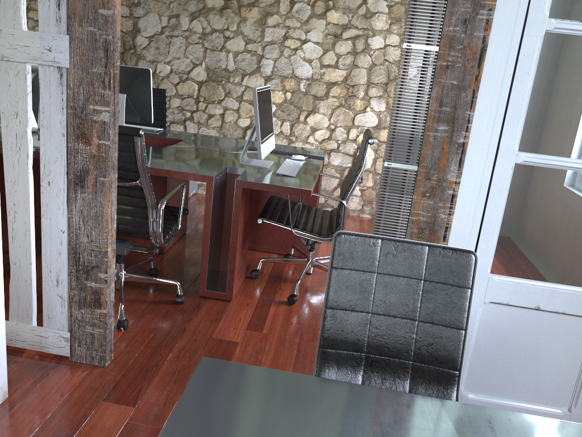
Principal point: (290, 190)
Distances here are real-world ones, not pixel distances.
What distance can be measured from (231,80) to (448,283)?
3.64 metres

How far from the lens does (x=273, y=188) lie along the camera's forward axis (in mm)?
2736

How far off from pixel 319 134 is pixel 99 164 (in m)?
2.96

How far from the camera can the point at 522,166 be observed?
1.72 meters

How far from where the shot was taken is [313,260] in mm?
3242

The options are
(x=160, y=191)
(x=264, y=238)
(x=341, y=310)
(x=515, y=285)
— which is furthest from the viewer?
(x=264, y=238)

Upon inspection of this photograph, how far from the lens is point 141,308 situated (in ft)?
9.02

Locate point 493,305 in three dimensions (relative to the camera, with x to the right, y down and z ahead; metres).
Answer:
(0.74, 0.42, 1.85)

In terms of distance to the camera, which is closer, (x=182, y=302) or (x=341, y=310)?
(x=341, y=310)

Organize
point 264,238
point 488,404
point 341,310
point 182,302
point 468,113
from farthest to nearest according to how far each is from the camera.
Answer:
point 264,238, point 182,302, point 488,404, point 468,113, point 341,310

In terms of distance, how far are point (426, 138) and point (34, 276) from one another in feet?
5.68

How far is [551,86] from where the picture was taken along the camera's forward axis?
1.65 m

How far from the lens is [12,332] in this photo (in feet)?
7.36

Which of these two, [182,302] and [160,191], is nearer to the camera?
[182,302]

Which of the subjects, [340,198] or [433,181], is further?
[340,198]

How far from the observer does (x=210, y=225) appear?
112 inches

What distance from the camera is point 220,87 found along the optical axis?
475cm

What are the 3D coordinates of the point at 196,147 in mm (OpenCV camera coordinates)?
(-653, -296, 3495)

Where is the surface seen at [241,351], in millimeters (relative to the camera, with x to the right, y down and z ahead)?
(-243, 788, 2457)

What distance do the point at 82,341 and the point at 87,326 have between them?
8cm

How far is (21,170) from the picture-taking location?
2.06m

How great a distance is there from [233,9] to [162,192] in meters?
2.06

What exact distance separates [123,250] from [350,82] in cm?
273
